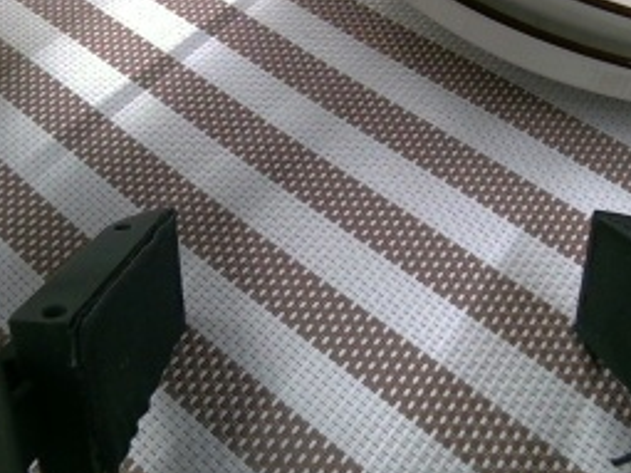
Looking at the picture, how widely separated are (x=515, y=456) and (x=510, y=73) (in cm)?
8.6

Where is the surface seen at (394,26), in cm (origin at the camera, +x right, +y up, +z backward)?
(2.0, 5.4, -13.5)

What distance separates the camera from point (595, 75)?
9.3cm

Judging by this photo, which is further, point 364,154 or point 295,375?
point 364,154

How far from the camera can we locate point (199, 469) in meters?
0.091

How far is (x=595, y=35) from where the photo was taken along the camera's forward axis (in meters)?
0.087

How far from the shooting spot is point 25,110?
12.6 centimetres

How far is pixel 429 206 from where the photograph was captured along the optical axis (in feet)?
0.367

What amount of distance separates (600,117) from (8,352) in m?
0.123

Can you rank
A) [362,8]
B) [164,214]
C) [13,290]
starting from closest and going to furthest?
[164,214] → [13,290] → [362,8]

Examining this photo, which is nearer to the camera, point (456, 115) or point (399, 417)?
point (399, 417)

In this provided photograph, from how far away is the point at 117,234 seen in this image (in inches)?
3.05

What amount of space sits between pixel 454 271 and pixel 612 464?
0.137 ft

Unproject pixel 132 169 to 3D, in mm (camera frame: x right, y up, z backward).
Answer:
(-40, 15, -118)

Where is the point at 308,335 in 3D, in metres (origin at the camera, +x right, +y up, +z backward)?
(-0.001, -0.018, -0.101)

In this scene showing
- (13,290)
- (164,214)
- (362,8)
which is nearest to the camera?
(164,214)

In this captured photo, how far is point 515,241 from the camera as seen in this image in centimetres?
10.8

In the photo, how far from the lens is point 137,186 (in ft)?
0.380

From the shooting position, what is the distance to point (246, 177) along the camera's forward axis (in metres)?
0.116

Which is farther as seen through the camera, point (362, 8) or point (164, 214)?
point (362, 8)

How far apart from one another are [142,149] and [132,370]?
0.208 feet

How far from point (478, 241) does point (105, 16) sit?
4.33 inches

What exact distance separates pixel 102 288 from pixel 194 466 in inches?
1.67
